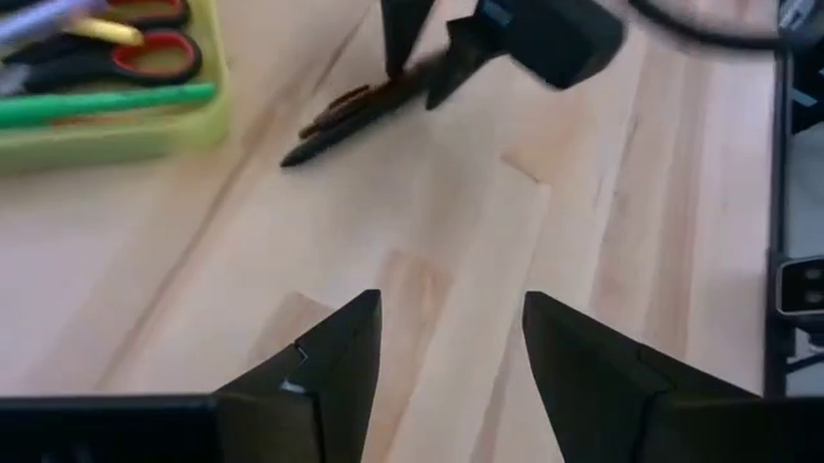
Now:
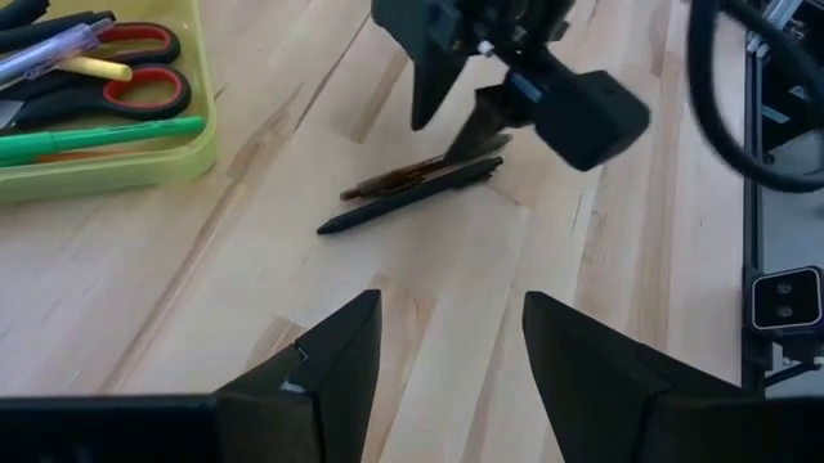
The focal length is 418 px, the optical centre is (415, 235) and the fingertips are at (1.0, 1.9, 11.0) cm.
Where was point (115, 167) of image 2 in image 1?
[125, 134]
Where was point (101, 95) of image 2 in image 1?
[110, 60]
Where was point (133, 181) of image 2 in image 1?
[142, 150]
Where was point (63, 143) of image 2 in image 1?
[72, 108]
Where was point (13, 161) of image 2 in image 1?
[20, 125]
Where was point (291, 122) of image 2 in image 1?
[307, 90]
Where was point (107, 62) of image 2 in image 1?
[117, 26]
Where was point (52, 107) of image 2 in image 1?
[60, 71]
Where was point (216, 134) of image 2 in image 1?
[228, 102]
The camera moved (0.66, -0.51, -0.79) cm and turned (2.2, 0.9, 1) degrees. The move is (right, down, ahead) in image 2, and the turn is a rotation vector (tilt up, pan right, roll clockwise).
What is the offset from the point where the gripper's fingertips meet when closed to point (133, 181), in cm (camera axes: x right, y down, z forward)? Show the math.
Match in image 1: (142, 150)
Lens distortion: small, but there's too little parallax to triangulate reliably
Estimated depth ≈ 23.4 cm
Right of the camera ≈ -16.0 cm
Down from the camera ≈ -3.1 cm
From the fingertips = (right, down, depth) - fingertips = (-16.0, -3.1, 23.4) - (1.0, 1.9, 11.0) = (-17.0, -5.0, 12.4) cm
Would closing now pinch that exact spot? no
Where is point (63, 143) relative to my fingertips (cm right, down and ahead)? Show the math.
Match in image 1: (72, 108)
Lens distortion: small
With the camera's turn undone = (72, 108) rotated by (-2.2, -0.9, -1) degrees = (63, 130)
Parallax in y = 130 - 143 = -13 px
Pixels from centre = 130 - 235 = -105 px
Depth = (focal length × move down - pixels from centre × move ahead) / parallax = (418 × (-0.51) - (-105) × (-0.79)) / (-13) = (-213.18 - 82.95) / (-13) = -296.13 / (-13) = 22.8 cm
Right of the camera ≈ -19.5 cm
Down from the camera ≈ -5.1 cm
From the fingertips = (right, down, depth) - fingertips = (-19.5, -5.1, 22.8) - (1.0, 1.9, 11.0) = (-20.5, -7.0, 11.8) cm
Would closing now pinch that exact spot? no
